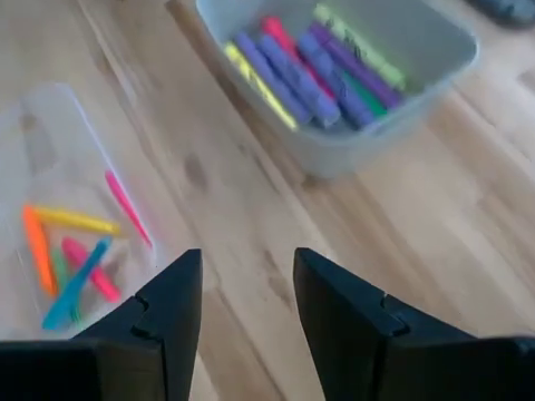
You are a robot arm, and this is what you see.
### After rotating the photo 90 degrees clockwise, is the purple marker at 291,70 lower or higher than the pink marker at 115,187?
Lower

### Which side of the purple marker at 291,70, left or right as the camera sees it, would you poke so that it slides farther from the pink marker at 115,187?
Left

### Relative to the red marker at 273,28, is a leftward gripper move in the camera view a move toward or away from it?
Away from

